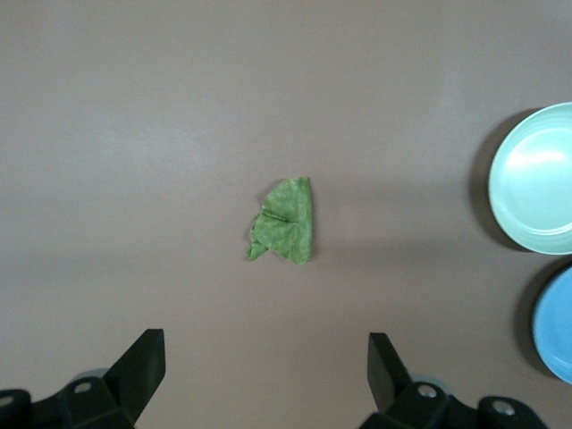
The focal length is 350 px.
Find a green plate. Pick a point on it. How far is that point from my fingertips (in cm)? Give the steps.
Where the fingertips would meet: at (267, 349), depth ~ 16.4 cm
Green plate: at (531, 170), depth ~ 46.5 cm
Forward = object depth - fingertip depth = 46.5 - 16.4 = 30.1 cm
Right of the fingertips ~ 33.9 cm
Down from the fingertips ~ -12.7 cm
Total distance = sqrt(forward**2 + right**2 + down**2) = sqrt(30.1**2 + 33.9**2 + (-12.7)**2) = 47.1 cm
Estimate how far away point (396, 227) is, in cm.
48.3
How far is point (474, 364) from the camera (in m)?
0.51
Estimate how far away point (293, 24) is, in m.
0.45
